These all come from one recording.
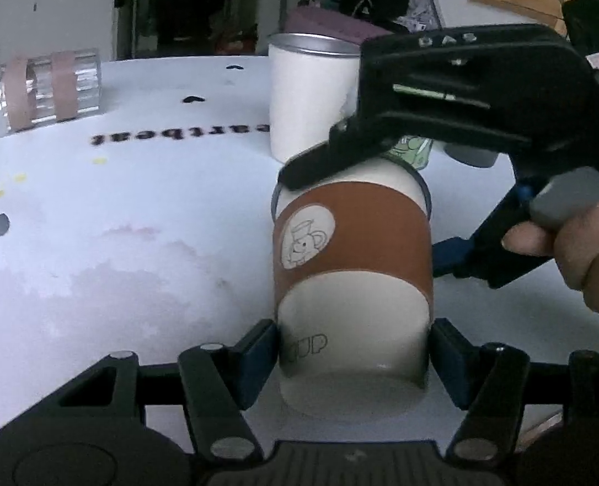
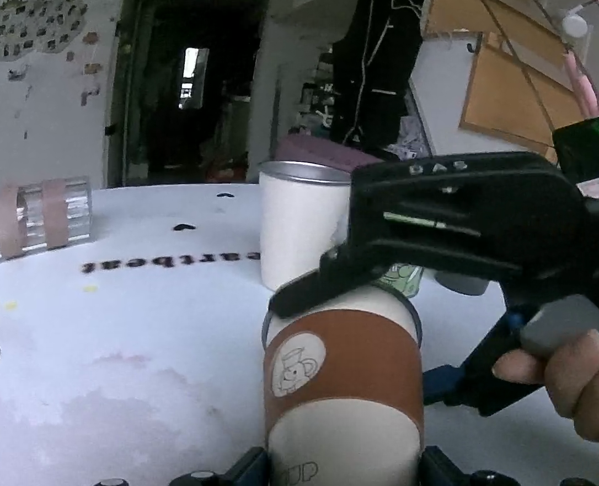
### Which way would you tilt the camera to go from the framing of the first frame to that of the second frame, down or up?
up

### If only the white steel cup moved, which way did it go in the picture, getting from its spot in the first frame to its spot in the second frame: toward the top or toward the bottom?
toward the bottom

